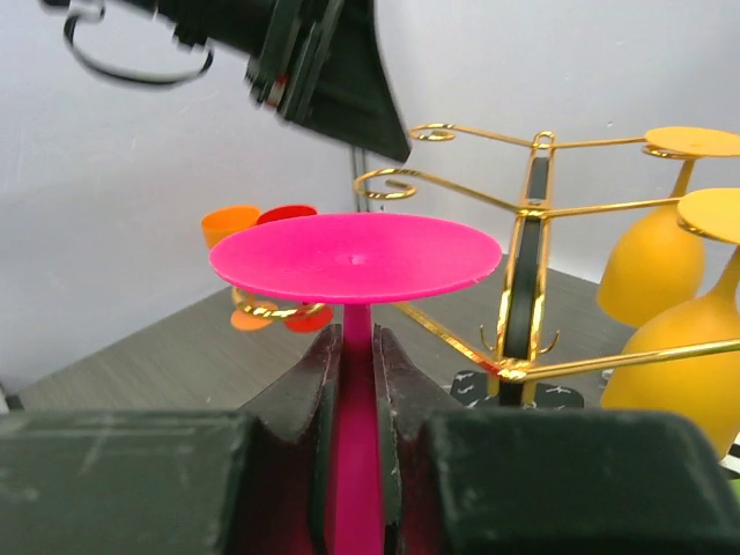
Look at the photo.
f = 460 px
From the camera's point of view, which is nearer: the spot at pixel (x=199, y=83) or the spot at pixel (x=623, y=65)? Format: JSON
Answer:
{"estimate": "spot at pixel (x=623, y=65)"}
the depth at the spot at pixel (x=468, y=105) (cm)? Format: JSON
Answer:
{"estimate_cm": 75.9}
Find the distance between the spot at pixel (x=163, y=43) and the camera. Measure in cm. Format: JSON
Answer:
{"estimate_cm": 64.4}
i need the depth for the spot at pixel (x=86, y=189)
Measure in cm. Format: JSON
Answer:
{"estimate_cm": 63.9}
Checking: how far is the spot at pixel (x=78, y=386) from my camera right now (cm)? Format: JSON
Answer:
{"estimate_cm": 59.9}
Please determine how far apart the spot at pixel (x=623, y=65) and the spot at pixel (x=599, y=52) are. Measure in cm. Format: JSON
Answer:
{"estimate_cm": 3.6}
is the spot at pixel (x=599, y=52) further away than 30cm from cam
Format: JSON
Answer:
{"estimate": true}
